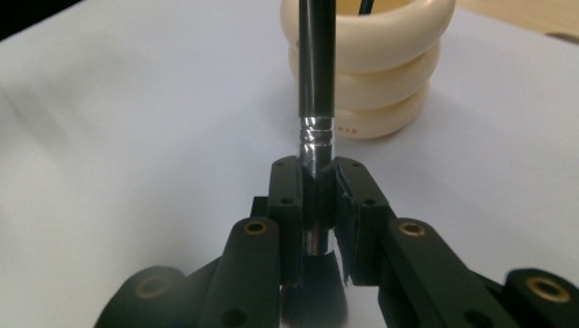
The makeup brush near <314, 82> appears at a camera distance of 7.8 centimetres.
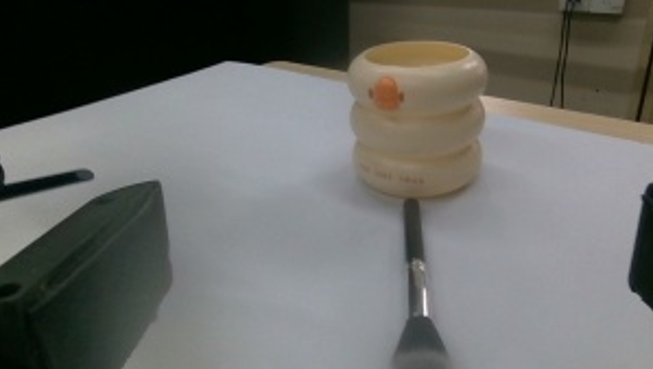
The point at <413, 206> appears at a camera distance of 32.7 centimetres.
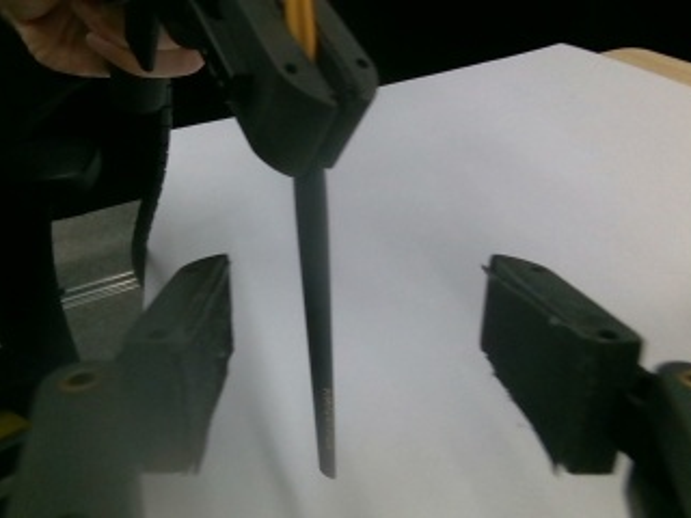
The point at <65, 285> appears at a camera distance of 139.1 centimetres.
